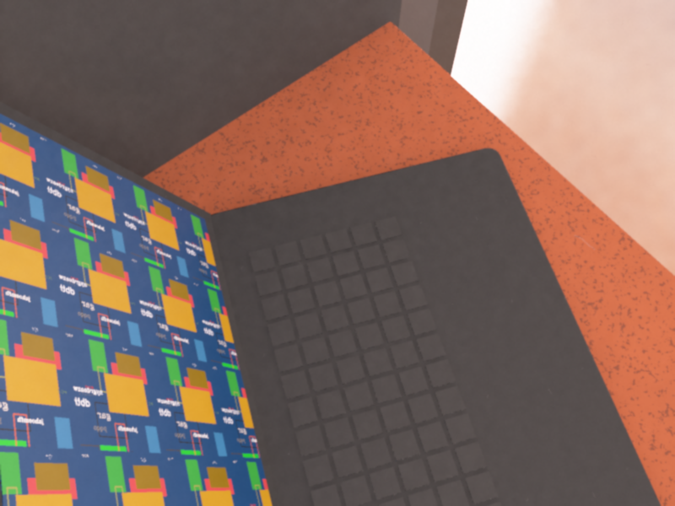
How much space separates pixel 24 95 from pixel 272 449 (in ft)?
0.862

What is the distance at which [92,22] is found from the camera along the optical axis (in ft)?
1.368

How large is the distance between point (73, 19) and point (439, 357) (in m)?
0.308

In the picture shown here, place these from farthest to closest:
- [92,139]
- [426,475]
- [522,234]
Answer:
1. [522,234]
2. [92,139]
3. [426,475]

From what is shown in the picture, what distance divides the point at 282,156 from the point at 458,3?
2.600 feet

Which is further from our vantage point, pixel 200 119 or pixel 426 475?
pixel 200 119

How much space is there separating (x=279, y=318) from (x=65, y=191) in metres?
0.170

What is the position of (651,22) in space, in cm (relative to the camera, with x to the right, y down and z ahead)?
(25.2, -18.5, 57.4)

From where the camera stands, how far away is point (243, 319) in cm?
49.5

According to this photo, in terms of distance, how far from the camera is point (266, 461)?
45.0 cm

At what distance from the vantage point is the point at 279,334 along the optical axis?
0.489 meters

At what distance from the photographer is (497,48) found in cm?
74.8

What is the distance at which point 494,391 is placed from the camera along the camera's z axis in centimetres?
47.4

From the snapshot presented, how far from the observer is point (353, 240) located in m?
0.522

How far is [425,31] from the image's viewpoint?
49.61 inches

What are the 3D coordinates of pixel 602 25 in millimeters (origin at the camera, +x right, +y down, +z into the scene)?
(228, -196, 617)

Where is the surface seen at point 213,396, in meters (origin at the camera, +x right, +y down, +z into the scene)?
(-0.074, 0.086, 0.429)

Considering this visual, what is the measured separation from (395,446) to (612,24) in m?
0.402

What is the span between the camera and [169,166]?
1.847 feet

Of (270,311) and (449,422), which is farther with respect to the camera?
(270,311)

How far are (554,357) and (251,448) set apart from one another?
210 millimetres

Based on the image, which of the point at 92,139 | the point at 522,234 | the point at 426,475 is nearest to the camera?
the point at 426,475
